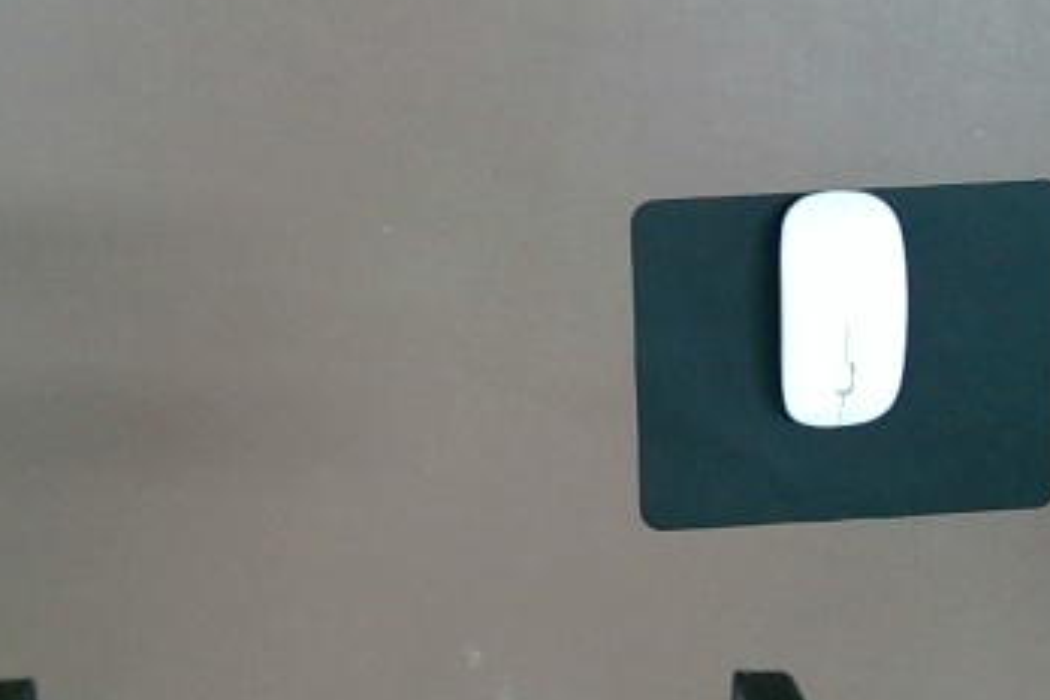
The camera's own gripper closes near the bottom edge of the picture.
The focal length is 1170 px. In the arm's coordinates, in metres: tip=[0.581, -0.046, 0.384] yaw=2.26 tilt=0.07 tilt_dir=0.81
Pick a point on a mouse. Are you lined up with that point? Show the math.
Mouse: pixel (840, 239)
Spot straight below the gripper: (435, 253)
Error right in the image ≈ 0.188 m
Error up in the image ≈ 0.003 m
Image right, in the arm's axes = (cos(yaw), sin(yaw)) = (cos(2.26), sin(2.26)) = (-0.636, 0.772)
Image up, in the arm's axes = (-sin(yaw), cos(yaw)) = (-0.772, -0.636)
Move = error right × image right + error up × image up = 0.188 × (-0.636, 0.772) + 0.003 × (-0.772, -0.636) = (-0.122, 0.143) m
Goal = tip + move = (0.581, -0.046) + (-0.122, 0.143) = (0.459, 0.097) m
Distance to move = √((-0.122)² + 0.143²) = 0.188 m
Lined up (within 0.02 m)? 0.188 ≥ 0.02, so no
